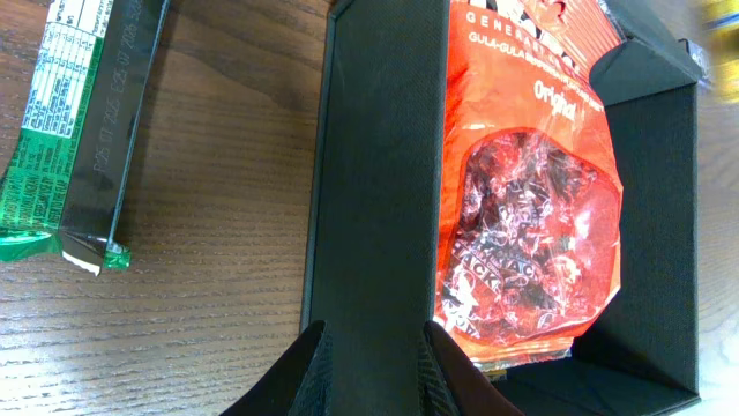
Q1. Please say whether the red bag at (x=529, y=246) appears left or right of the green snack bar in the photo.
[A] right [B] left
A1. A

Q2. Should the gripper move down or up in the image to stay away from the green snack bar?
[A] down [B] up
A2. A

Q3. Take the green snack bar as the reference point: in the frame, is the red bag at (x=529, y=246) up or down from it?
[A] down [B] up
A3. A

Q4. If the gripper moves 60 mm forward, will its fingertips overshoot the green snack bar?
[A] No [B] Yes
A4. B

